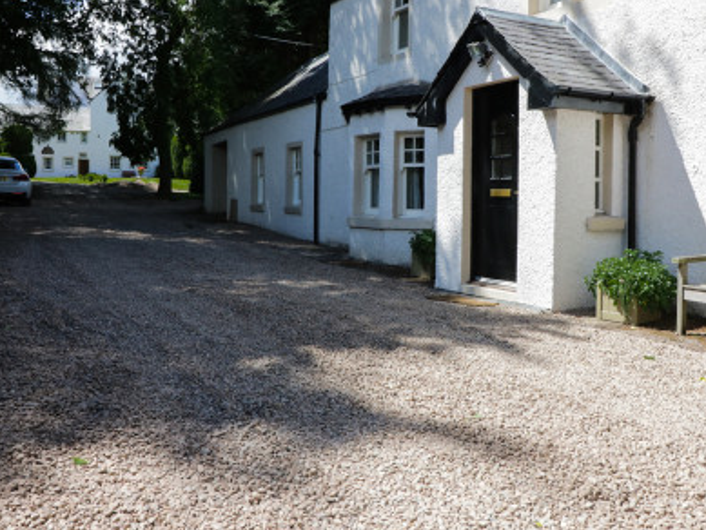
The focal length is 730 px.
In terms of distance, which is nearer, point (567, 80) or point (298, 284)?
point (567, 80)

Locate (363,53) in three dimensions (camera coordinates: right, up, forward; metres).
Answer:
(0.23, 4.34, 14.78)

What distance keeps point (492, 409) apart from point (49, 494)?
8.49 ft

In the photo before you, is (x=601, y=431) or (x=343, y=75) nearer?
(x=601, y=431)

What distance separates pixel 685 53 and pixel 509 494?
627cm

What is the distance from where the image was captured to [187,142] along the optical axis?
2845 cm

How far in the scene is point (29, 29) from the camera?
16447 mm

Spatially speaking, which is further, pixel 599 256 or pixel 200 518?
pixel 599 256

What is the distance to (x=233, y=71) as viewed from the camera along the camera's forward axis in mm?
25485

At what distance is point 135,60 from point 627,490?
72.4 feet

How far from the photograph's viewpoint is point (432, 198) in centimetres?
1205

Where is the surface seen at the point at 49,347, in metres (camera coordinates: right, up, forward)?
(-2.41, -0.65, 6.05)

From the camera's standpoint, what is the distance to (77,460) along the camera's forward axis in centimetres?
383

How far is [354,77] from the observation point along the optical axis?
15.0m

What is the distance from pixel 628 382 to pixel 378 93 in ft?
29.5

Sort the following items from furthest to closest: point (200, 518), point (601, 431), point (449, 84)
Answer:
1. point (449, 84)
2. point (601, 431)
3. point (200, 518)

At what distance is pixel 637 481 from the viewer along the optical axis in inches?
142

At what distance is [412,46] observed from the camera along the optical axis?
13.1 m

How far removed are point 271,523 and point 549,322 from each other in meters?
5.14

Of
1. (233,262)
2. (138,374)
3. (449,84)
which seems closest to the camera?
(138,374)

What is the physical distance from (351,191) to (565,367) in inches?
326

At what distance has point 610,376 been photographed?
5561 mm

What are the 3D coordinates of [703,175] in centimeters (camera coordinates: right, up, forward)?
(383, 98, 774)
